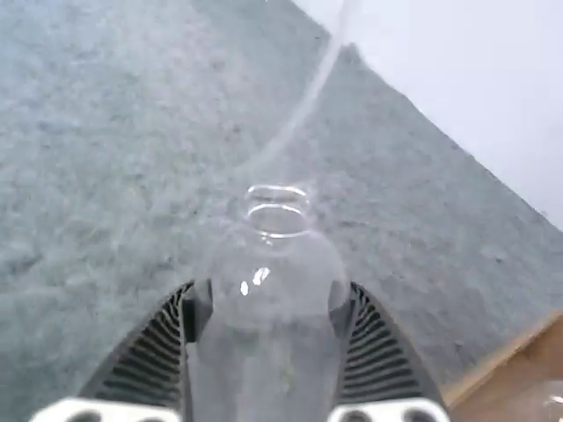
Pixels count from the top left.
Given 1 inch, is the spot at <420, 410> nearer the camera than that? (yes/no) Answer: No.
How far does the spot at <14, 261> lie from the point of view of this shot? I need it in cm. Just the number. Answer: 22.9
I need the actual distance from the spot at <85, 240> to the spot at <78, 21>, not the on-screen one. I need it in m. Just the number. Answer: 0.241
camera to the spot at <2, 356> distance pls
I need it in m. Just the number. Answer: 0.201
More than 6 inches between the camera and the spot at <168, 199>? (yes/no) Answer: Yes.
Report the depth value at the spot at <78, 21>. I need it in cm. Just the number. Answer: 37.1
